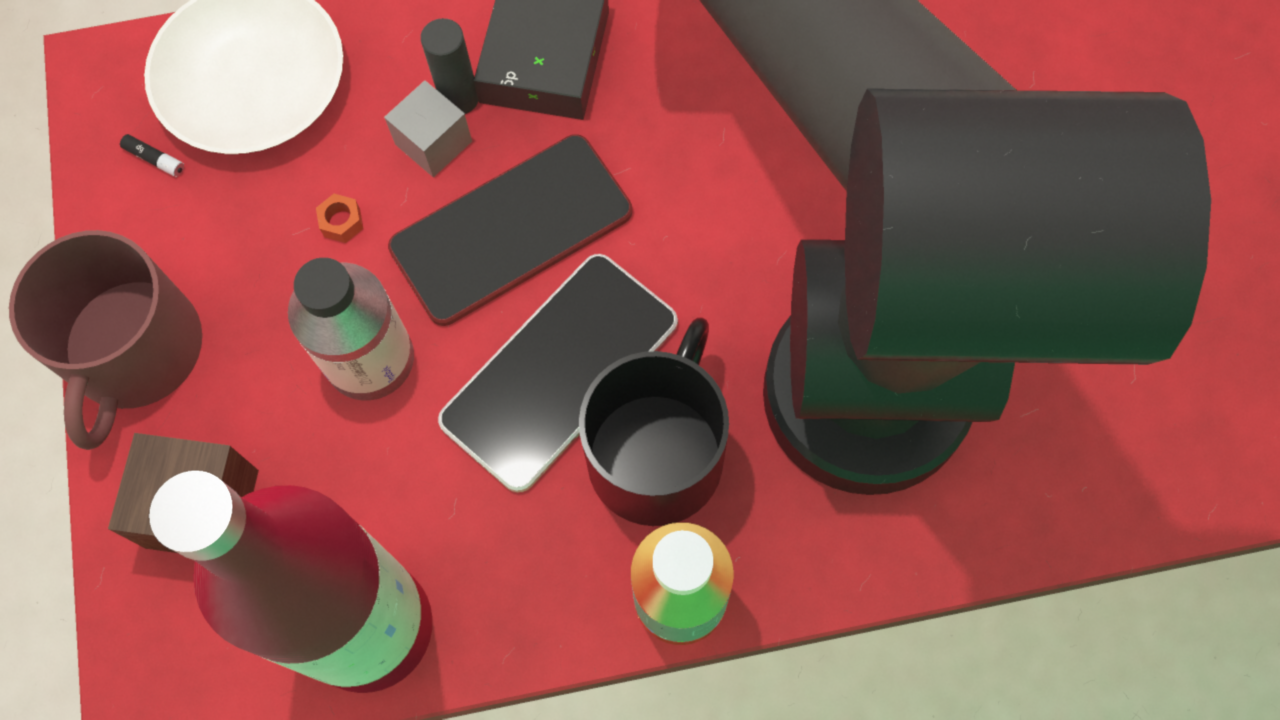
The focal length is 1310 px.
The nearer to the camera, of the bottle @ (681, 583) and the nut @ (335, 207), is the bottle.
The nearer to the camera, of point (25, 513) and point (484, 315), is point (484, 315).
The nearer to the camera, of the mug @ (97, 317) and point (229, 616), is point (229, 616).
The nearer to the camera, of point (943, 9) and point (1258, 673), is point (943, 9).
